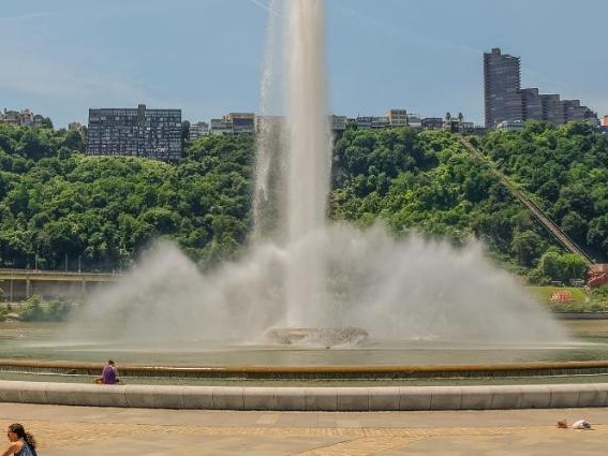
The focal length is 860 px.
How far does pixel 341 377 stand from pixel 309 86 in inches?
779

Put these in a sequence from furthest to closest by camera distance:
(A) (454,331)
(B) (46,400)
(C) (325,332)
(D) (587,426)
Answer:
(A) (454,331)
(C) (325,332)
(B) (46,400)
(D) (587,426)

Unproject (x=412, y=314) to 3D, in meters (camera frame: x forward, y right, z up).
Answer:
(43.69, 5.33, -4.32)

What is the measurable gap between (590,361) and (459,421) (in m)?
8.47

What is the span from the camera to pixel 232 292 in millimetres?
44424

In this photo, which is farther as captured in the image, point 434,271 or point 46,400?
point 434,271

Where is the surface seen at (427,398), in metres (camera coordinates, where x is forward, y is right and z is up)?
(19.65, 2.72, -3.81)

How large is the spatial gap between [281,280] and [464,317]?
9.51m

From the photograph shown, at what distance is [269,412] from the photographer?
65.0 feet

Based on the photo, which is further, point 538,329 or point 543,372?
point 538,329

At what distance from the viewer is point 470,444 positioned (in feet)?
52.0

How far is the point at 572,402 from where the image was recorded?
2047cm

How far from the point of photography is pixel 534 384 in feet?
71.7

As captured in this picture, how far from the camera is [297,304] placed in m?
38.6

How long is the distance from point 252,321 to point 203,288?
5.74 meters

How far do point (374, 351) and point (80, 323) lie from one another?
3180 cm

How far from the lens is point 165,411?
2000 centimetres

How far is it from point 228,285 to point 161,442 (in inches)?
1130

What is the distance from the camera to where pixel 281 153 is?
42.5m

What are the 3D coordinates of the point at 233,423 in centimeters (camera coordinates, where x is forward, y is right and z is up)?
(1845, -153, -416)

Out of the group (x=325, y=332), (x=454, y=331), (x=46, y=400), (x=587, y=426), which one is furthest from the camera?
(x=454, y=331)

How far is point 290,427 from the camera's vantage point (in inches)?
701

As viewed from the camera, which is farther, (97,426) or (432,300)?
(432,300)
